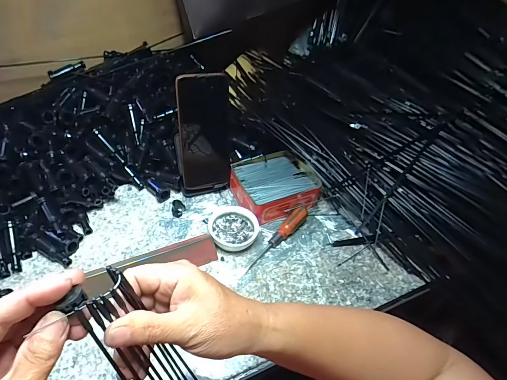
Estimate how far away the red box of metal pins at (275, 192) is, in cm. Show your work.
Opposite edges: (235, 199), (312, 172)
Actual size ≈ 13.3 cm
Size in the image = √((312 − 235)² + (199 − 172)²) = 82 px
Focal length ≈ 330 px
Depth = focal length × actual size / size in the image = 330 × 13.3 / 82 = 53.5 cm
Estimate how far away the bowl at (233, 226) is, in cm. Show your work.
Opposite edges: (207, 228), (260, 228)
Actual size ≈ 7.8 cm
Size in the image = 260 − 207 = 53 px
Depth = focal length × actual size / size in the image = 330 × 7.8 / 53 = 48.6 cm
